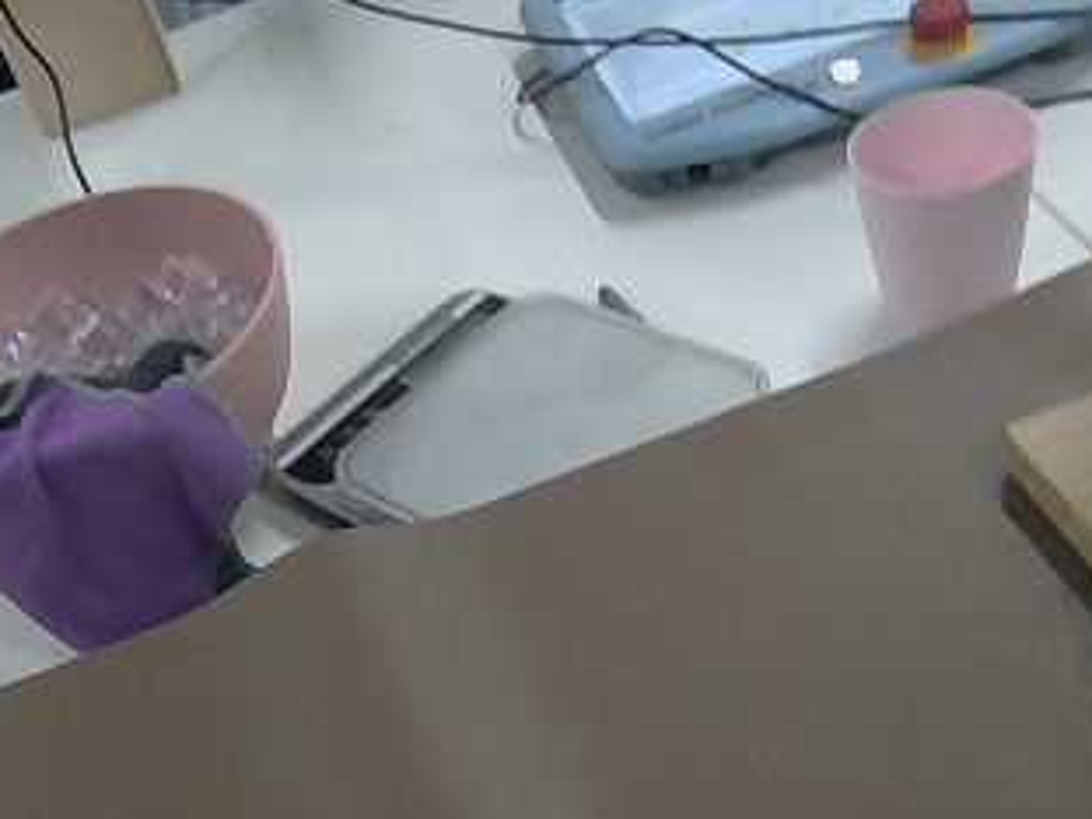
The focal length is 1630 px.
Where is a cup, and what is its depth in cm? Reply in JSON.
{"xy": [946, 155], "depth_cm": 68.4}
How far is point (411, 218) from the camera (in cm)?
88.1
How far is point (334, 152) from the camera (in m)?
0.956
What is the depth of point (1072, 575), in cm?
47.2
